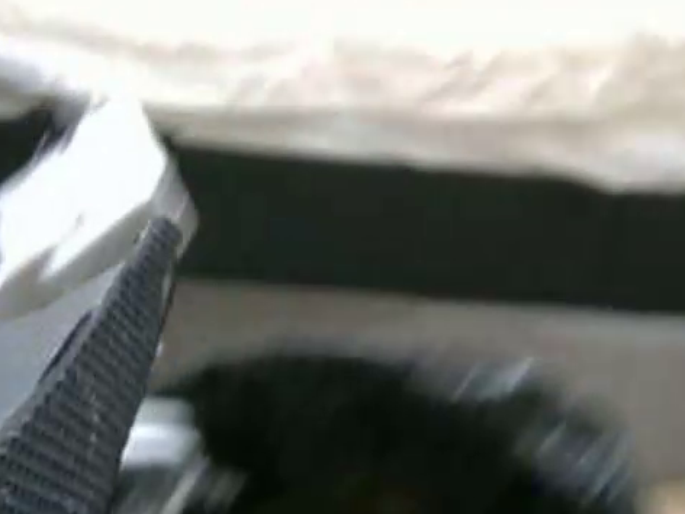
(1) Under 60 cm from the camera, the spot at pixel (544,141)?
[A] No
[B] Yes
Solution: A
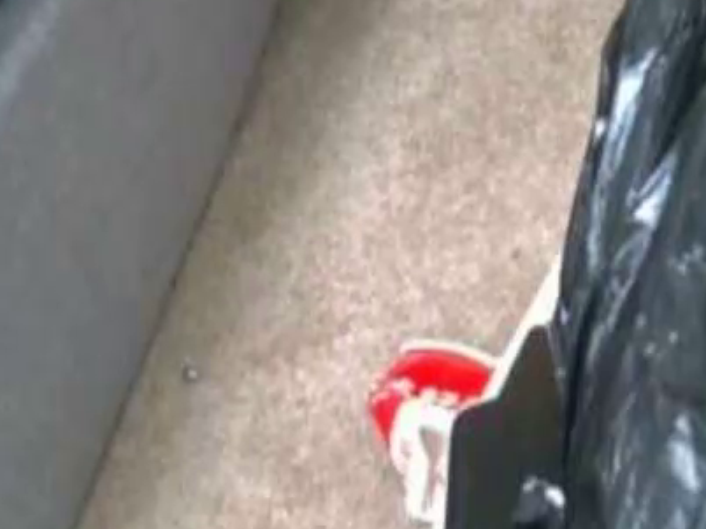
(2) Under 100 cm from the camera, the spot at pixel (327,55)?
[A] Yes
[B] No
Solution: A
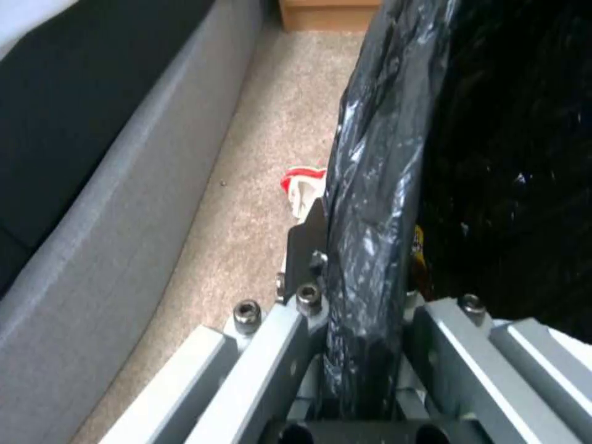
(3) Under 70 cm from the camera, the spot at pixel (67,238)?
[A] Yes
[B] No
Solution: A
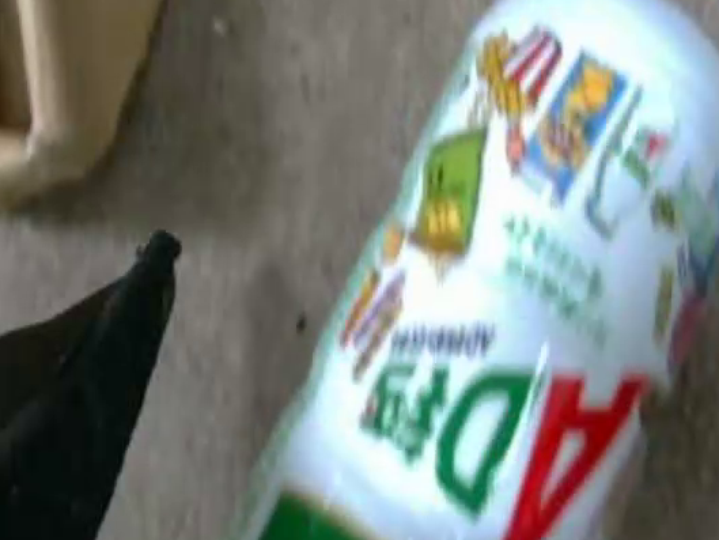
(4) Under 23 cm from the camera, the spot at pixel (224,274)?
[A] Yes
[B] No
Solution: A
